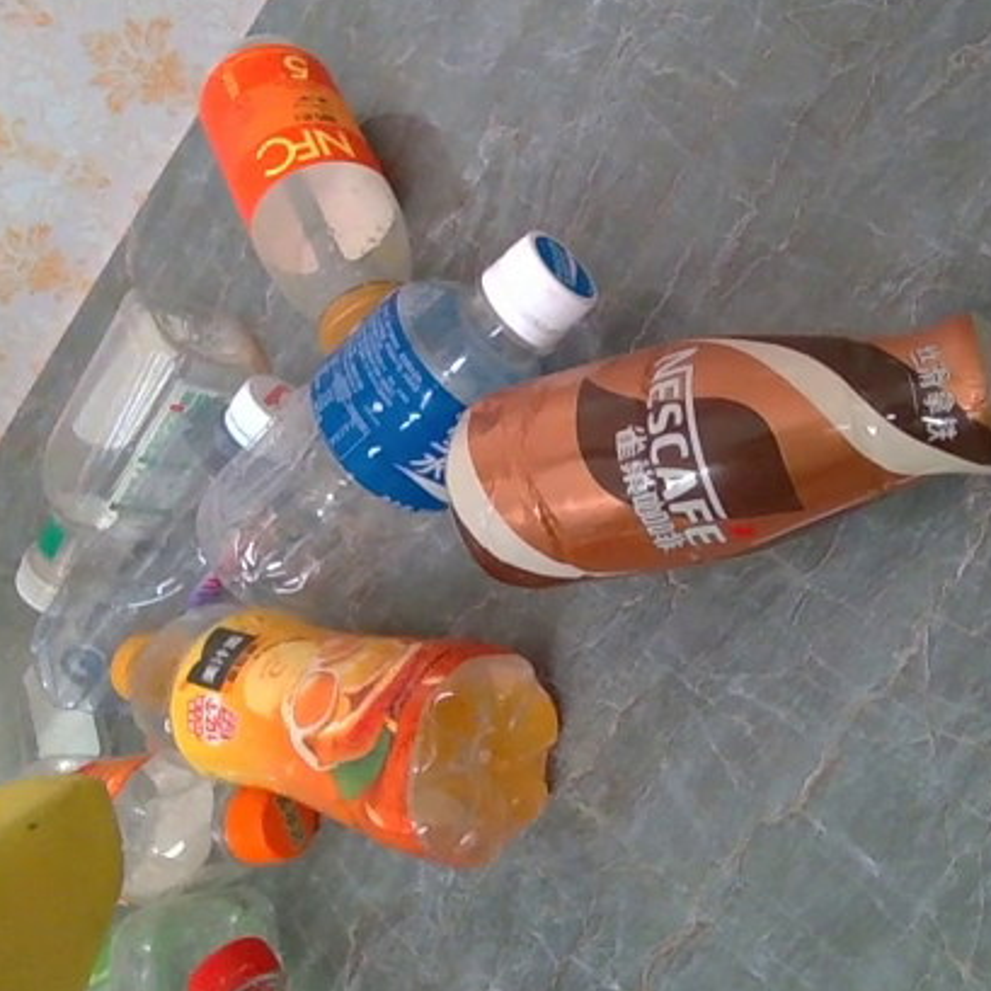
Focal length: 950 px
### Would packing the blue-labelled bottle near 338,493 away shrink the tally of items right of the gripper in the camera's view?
no

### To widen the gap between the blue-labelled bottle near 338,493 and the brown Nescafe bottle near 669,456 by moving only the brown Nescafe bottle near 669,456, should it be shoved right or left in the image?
right

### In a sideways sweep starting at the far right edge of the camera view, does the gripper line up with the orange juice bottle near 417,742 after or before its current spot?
after

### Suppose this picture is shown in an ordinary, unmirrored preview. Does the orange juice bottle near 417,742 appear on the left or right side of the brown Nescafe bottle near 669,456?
left

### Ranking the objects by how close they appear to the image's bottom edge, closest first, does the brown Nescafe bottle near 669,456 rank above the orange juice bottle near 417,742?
no

